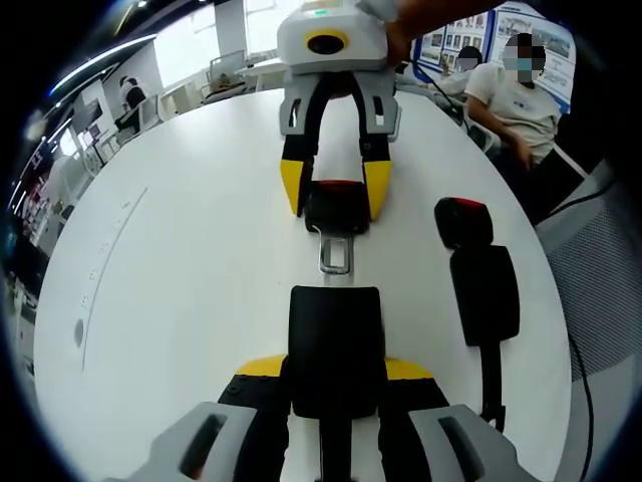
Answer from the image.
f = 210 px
the spot at pixel x=498, y=222 z-depth:
7in
the spot at pixel x=316, y=328 camera distance:
4in
the spot at pixel x=459, y=124 z-depth:
41in
the spot at pixel x=168, y=324 depth value:
5in
distance from camera to the spot at pixel x=267, y=272:
6in
distance the spot at pixel x=168, y=324 to the spot at pixel x=459, y=124:
66in
distance from the spot at pixel x=304, y=343 to the spot at pixel x=267, y=272:
3in
the spot at pixel x=304, y=343 camera range:
4in
